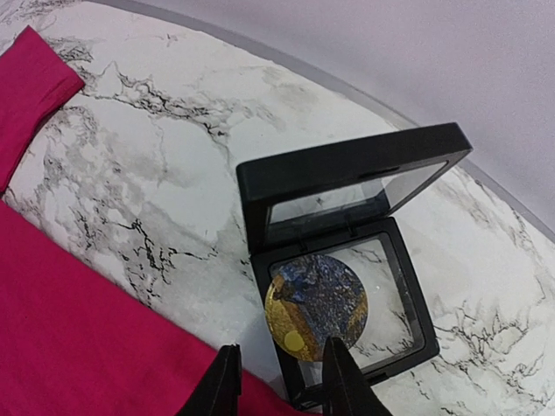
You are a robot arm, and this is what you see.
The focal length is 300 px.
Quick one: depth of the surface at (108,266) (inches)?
5.1 inches
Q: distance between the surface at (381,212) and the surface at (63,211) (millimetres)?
163 millimetres
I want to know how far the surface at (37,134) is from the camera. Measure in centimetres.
15.8 centimetres
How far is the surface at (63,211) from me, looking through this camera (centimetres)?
13.8 centimetres
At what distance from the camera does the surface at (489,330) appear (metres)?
0.124 metres
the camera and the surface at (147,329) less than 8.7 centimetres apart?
No
